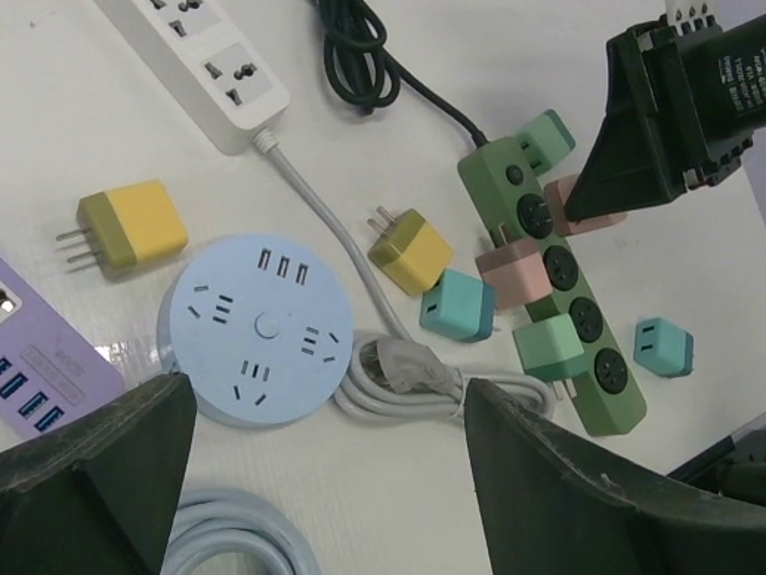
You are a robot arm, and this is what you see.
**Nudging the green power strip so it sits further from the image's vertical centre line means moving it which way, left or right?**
right

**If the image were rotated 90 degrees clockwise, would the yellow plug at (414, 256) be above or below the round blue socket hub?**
below

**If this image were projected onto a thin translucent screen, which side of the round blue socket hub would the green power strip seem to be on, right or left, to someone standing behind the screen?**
left

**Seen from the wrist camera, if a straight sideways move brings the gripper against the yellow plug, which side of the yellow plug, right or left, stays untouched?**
right

